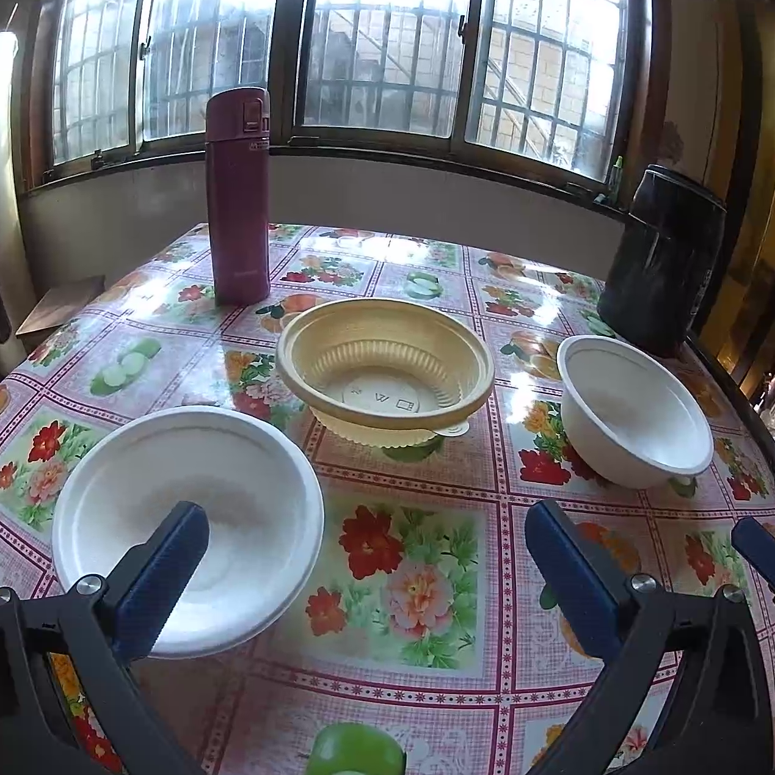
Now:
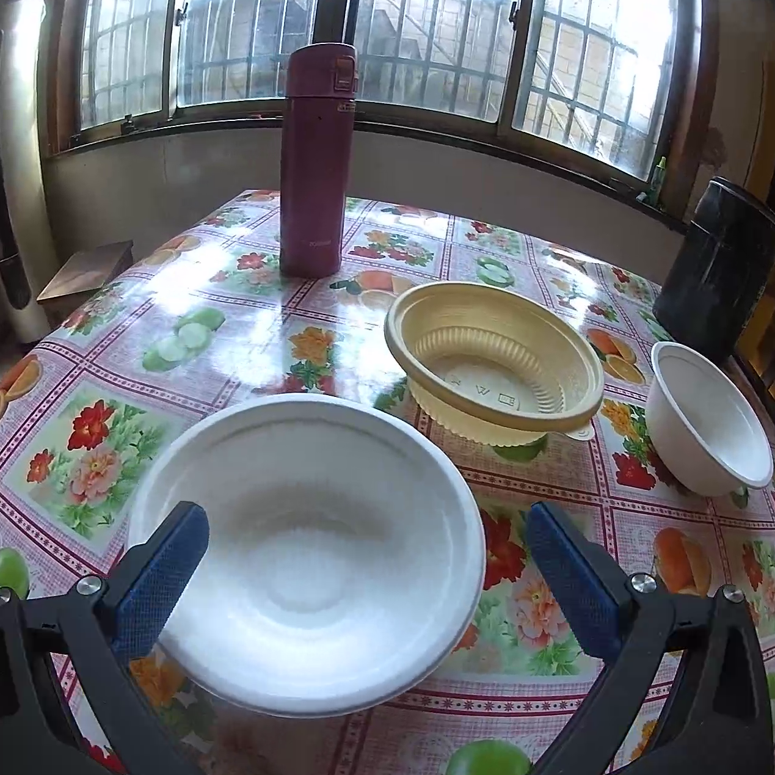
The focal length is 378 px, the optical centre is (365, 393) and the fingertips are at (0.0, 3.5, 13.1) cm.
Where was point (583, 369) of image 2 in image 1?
[477, 370]
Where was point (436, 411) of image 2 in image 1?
[325, 418]
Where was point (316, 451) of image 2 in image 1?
[205, 454]
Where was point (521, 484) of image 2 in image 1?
[407, 482]
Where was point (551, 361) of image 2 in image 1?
[454, 365]
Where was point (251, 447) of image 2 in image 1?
[152, 453]
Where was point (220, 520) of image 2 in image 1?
[130, 515]
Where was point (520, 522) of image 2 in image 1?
[401, 518]
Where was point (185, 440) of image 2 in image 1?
[100, 446]
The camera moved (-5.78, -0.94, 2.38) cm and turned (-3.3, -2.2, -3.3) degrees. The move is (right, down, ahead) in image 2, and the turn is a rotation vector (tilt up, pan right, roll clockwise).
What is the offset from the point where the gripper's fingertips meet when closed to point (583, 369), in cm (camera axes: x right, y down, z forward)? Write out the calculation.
Match in image 1: (477, 370)
Lens distortion: too large to triangulate
Depth ≈ 22.0 cm
Right of the camera ≈ 14.5 cm
Down from the camera ≈ -1.6 cm
Offset = (right, down, depth) - fingertips = (14.5, -1.6, 22.0) - (0.0, 3.5, 13.1) = (14.5, -5.1, 8.9) cm
Between the fingers? no
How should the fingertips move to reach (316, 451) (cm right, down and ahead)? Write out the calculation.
Match in image 1: (205, 454)
Lens distortion: too large to triangulate
Depth ≈ 16.9 cm
Right of the camera = (x - centre x) * depth / focal length = (316 - 365) * 16.9 / 378 = -2.2 cm
Down from the camera = (y - centre y) * depth / focal length = (451 - 393) * 16.9 / 378 = 2.6 cm
Offset = (right, down, depth) - fingertips = (-2.2, 2.6, 16.9) - (0.0, 3.5, 13.1) = (-2.2, -0.9, 3.8) cm
Between the fingers? no
